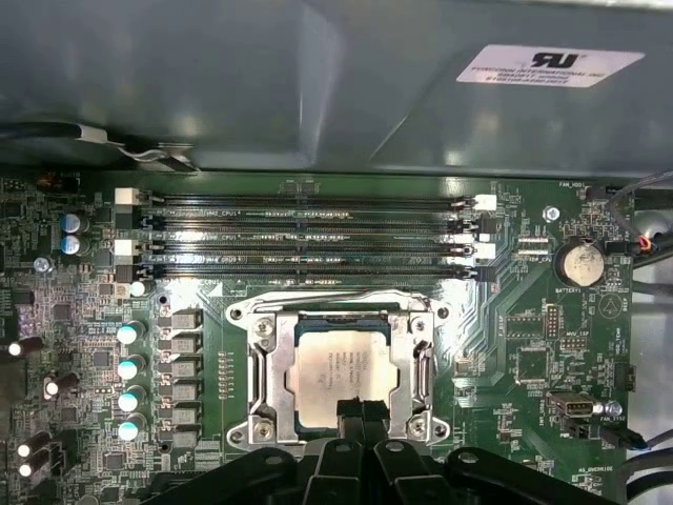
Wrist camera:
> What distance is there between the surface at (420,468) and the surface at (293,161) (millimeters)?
Roughly 127 mm.
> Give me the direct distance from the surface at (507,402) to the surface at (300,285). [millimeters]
Somewhere around 115 mm.
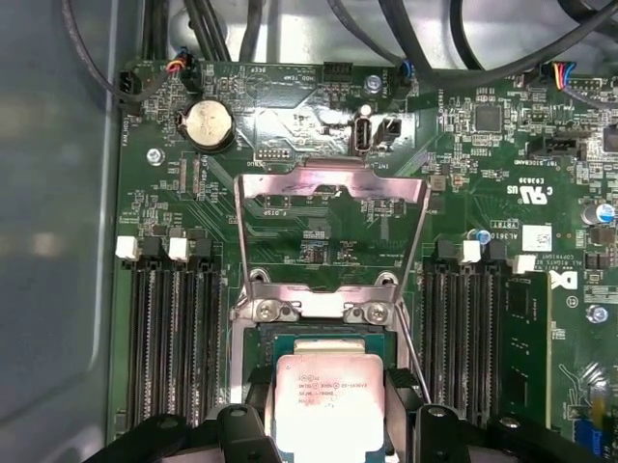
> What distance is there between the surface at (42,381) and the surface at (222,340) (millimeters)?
Roughly 64 mm.
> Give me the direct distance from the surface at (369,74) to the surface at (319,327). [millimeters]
Somewhere around 114 mm.
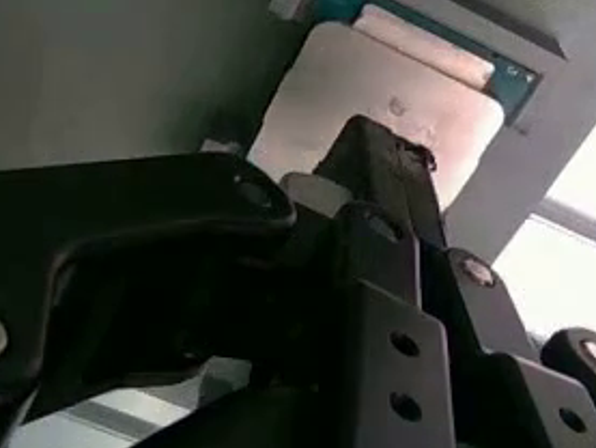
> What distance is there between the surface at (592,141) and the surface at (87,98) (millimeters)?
Roughly 114 mm.
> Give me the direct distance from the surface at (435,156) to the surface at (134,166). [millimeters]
Somewhere around 84 mm.
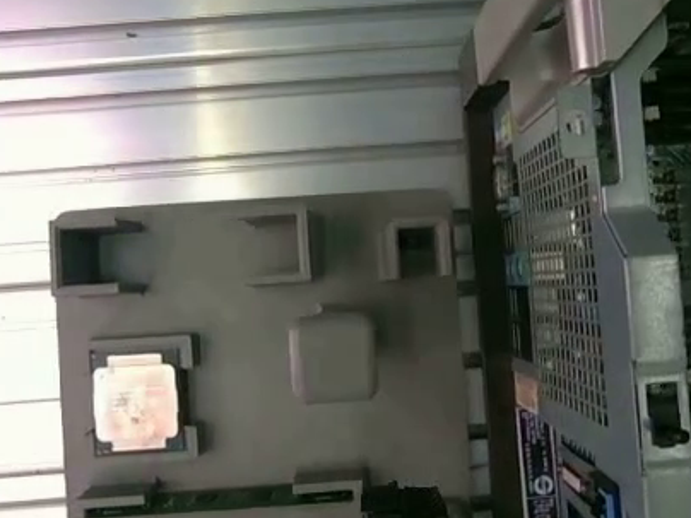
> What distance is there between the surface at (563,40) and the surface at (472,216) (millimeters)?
Roughly 136 mm.
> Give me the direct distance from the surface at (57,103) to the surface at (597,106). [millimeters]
Somewhere around 293 mm.
